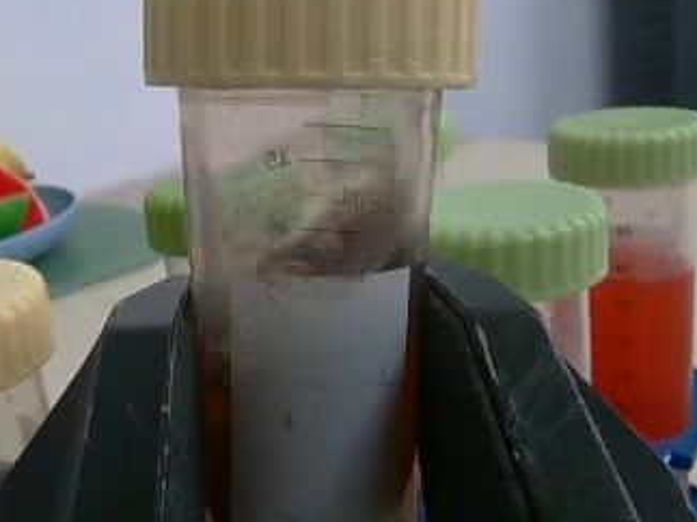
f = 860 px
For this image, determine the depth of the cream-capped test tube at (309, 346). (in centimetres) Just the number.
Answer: 8.3
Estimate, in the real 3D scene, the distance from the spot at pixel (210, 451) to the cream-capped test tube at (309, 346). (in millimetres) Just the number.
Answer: 17
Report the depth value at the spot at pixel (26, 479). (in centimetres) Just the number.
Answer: 6.4
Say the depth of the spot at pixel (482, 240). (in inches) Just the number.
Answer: 5.5
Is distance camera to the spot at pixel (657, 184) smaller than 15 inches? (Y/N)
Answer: Y
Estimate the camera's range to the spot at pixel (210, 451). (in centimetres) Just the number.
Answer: 8.8
